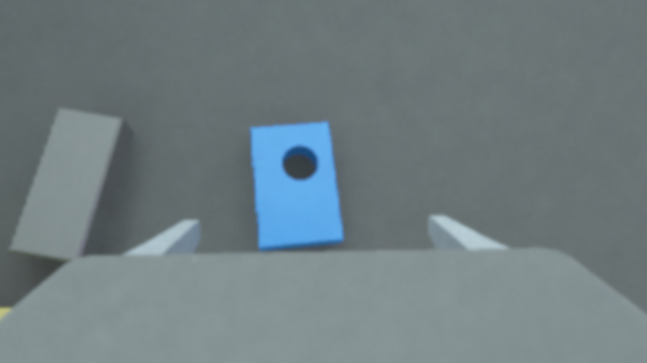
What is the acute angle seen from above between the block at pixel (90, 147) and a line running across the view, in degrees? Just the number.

82

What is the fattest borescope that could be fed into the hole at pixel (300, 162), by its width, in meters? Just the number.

0.019

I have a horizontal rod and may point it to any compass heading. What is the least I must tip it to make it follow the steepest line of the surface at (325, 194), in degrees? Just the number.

0

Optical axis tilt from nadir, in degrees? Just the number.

16

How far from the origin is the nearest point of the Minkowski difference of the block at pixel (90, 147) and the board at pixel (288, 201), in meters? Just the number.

0.062

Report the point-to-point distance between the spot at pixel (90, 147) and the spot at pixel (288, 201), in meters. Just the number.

0.098

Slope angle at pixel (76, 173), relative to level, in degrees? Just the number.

0

